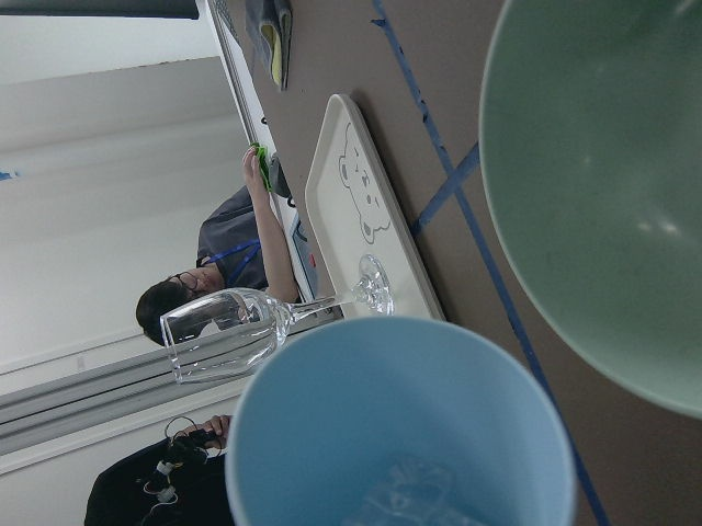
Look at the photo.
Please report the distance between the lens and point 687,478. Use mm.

211

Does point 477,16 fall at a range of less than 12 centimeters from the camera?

No

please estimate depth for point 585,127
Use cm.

18.6

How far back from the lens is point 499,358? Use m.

0.162

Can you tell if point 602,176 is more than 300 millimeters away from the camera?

No

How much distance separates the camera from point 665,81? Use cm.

17.1

